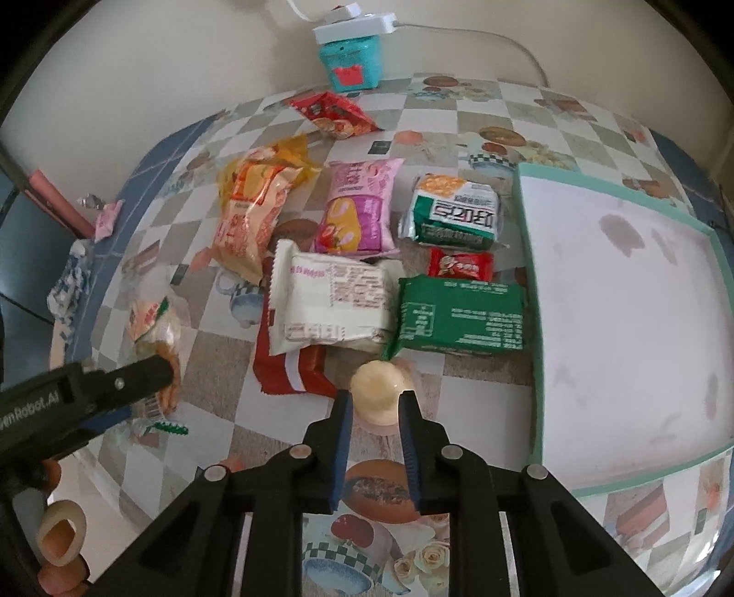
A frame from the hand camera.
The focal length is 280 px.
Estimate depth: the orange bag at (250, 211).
The camera is 18.2 cm from the orange bag at (250, 211).
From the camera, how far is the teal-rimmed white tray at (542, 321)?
The camera is 13.0 cm from the teal-rimmed white tray at (542, 321).
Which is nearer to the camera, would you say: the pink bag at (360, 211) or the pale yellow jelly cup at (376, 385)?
The nearer one is the pale yellow jelly cup.
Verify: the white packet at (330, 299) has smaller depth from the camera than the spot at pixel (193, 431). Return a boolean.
true
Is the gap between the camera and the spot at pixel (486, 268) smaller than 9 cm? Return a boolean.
false
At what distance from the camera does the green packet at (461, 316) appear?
Somewhere near 14.6 cm.
